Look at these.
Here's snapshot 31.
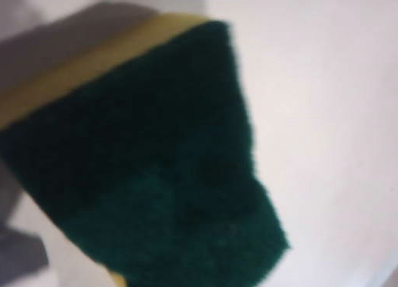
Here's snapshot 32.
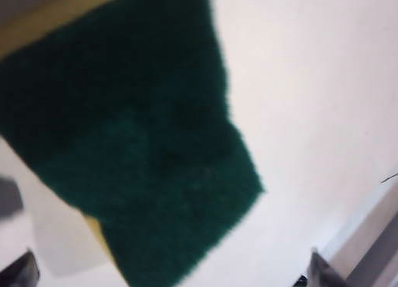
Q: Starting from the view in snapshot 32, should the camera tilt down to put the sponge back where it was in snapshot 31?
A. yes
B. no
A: B.
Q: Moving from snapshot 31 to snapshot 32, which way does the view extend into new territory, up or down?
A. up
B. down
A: B.
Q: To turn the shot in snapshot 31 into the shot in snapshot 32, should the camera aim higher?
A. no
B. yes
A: A.
